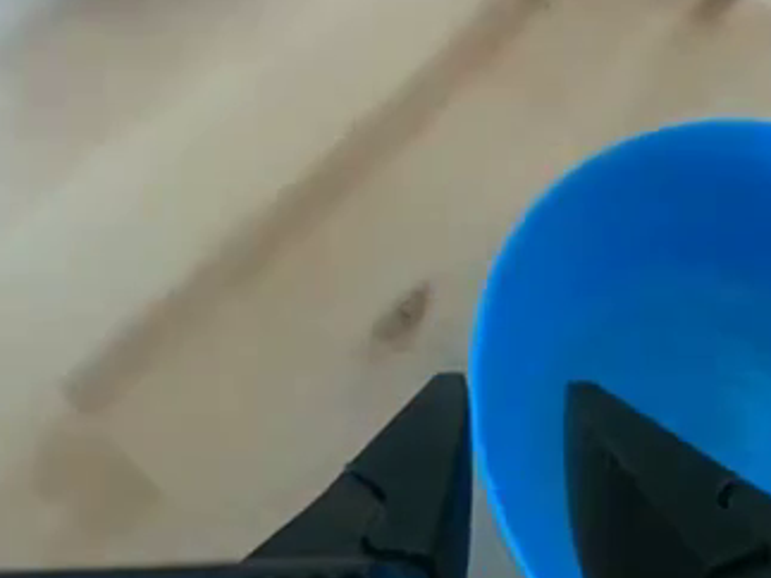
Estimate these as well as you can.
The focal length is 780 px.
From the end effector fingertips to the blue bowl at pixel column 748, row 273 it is 91 millimeters.
